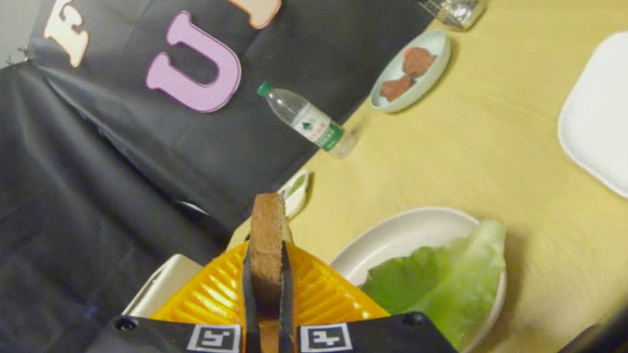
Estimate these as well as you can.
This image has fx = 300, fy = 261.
what is distance of the spot at pixel (x=80, y=246) to the camera
Reply in plain English.
Answer: Close to 667 mm.
closest to cam between the spot at pixel (x=24, y=193) and the spot at pixel (x=90, y=164)? Reply in plain English.
Answer: The spot at pixel (x=24, y=193), by the look of it.
How far away does the spot at pixel (x=248, y=174) sit from the point where this was shot? Reply in plain English.
Answer: About 1032 mm.
What's the depth to the spot at pixel (x=298, y=103)? Reply in plain English.
Answer: Around 566 mm.
What's the distance to the spot at pixel (x=205, y=186) from the camera position? Reply in plain English.
Answer: Maybe 1041 mm.
Camera distance of the spot at pixel (x=109, y=124)? Reply in plain English.
Answer: Around 917 mm.
Find the distance between the spot at pixel (x=248, y=174) and the spot at pixel (x=298, y=103). Reply in plain English.
Answer: About 531 mm, straight-line.
